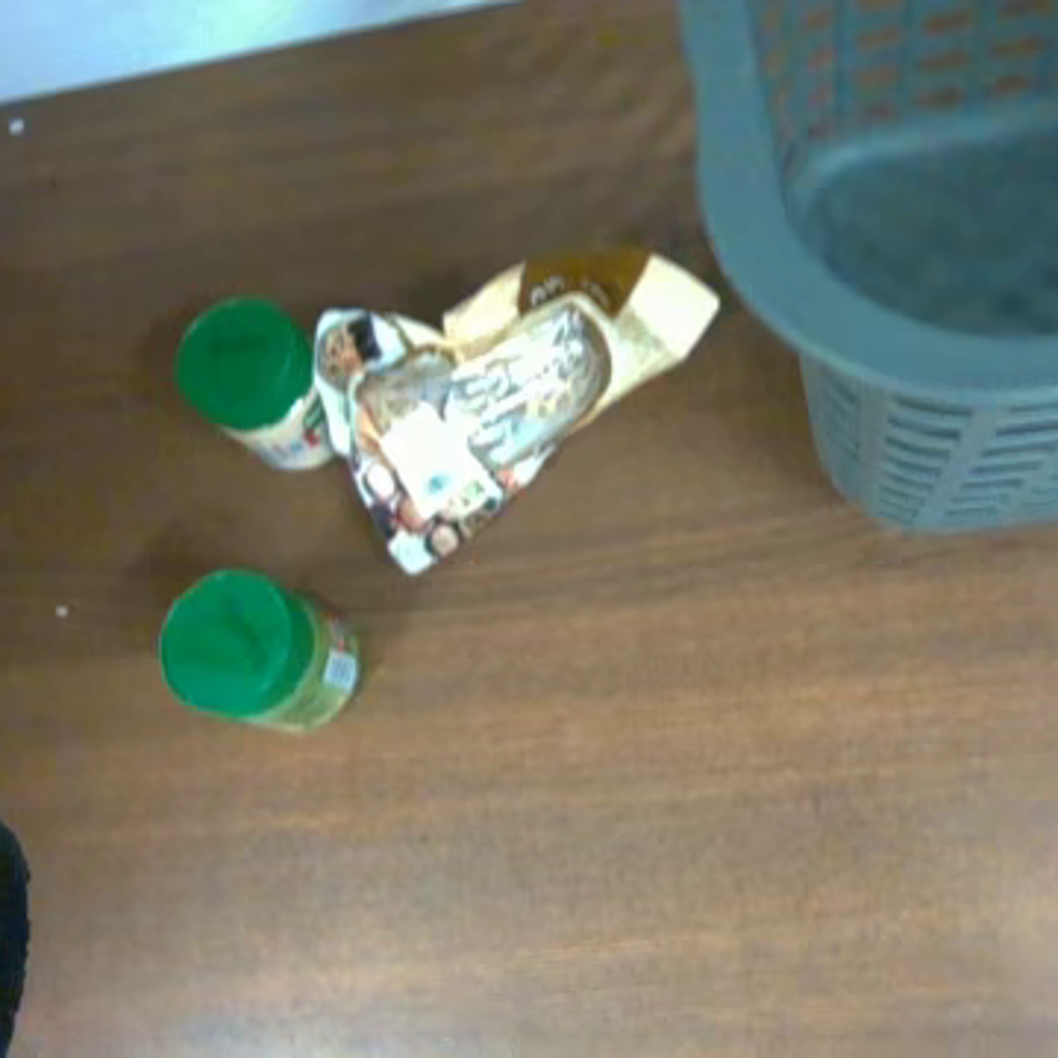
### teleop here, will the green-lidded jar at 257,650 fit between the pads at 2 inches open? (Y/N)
N

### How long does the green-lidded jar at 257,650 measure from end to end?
It comes to about 3.8 inches.

